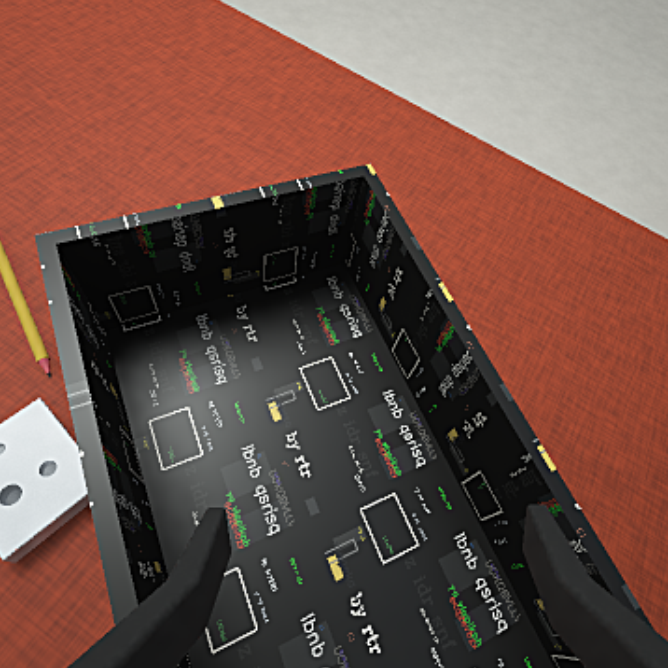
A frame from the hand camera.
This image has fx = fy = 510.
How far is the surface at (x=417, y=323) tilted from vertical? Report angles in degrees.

0

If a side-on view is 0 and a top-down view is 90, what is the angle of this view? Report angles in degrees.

61

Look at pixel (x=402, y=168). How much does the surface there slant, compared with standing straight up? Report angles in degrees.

90

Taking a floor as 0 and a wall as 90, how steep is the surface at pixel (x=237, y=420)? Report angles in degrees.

0

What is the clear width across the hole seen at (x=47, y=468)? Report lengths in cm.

0.9

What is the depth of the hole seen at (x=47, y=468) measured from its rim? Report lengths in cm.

0.6

